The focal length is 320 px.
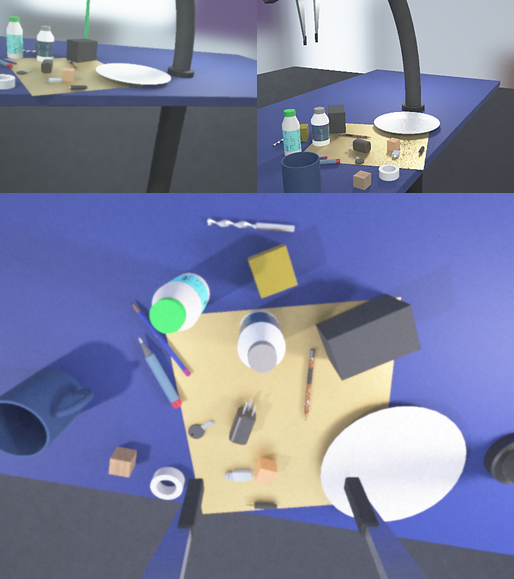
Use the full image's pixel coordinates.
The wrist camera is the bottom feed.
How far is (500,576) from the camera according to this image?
194.6 centimetres

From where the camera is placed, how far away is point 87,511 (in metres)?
1.65

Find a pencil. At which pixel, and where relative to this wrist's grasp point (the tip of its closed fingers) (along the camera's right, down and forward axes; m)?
(309, 382), offset (0.065, -0.048, 0.299)

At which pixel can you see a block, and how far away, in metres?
(272, 270), 0.346 metres

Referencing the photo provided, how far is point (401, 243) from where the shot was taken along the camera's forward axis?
377mm

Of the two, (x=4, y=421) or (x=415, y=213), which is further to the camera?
(x=4, y=421)

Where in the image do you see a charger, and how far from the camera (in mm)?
(243,424), 443 mm

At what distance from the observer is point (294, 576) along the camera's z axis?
1.91 metres

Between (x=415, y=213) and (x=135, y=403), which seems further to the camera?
(x=135, y=403)

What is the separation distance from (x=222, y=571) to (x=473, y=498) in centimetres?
168.8

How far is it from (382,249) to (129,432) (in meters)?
0.42

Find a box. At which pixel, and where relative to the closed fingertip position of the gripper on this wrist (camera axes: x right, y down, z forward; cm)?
(369, 335), offset (11.4, -9.8, 20.7)

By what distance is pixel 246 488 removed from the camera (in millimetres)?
531

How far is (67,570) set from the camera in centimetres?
184.2

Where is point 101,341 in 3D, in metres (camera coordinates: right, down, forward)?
(-0.204, -0.058, 0.420)

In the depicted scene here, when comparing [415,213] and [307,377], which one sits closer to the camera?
[415,213]

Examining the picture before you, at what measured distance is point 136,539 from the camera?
5.733 ft

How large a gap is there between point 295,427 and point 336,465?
91 mm

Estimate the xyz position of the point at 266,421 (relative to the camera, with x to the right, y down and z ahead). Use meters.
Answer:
(0.014, 0.053, 0.476)

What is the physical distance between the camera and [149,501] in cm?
163.0

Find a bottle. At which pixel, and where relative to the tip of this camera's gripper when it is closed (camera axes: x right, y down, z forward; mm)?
(260, 341), offset (-4, -88, 178)

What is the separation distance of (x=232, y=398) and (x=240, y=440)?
0.06 m
